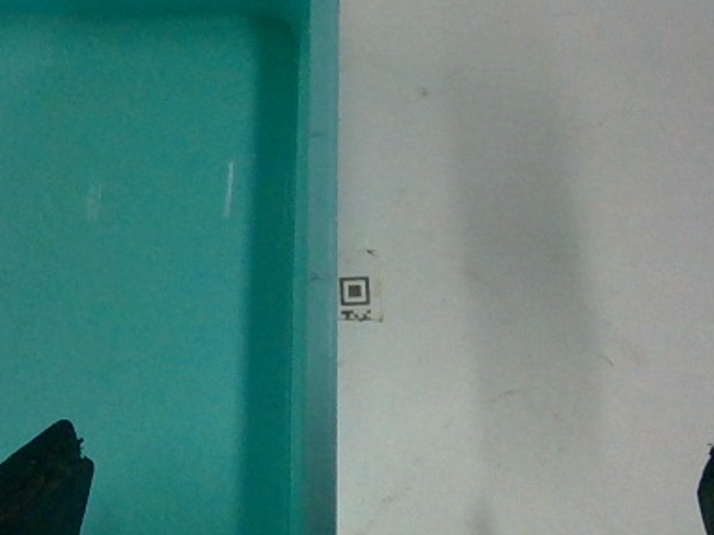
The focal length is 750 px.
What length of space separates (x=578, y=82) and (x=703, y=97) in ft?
0.123

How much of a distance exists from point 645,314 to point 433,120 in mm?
80

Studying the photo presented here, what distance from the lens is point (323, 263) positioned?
96 millimetres

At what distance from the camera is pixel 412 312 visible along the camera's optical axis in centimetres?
20.1

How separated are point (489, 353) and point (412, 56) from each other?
0.092m

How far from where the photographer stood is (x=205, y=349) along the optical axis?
0.192 m

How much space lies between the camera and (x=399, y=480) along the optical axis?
18.7 centimetres

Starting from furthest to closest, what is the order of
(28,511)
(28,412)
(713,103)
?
(713,103) → (28,412) → (28,511)

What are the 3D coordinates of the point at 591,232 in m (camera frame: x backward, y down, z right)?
(-0.212, -0.010, 0.066)

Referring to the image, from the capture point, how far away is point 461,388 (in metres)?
0.196

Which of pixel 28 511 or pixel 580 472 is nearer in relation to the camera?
pixel 28 511

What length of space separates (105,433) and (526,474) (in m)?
0.106

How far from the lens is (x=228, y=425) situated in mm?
187

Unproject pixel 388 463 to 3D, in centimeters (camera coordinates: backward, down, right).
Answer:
(-18.8, 4.9, 0.8)

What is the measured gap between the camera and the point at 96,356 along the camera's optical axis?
0.189 meters

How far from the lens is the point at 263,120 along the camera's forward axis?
0.701ft

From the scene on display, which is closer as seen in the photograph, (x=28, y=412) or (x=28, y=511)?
(x=28, y=511)

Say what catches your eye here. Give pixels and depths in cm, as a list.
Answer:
- white bench [612,96]: 22.6 cm
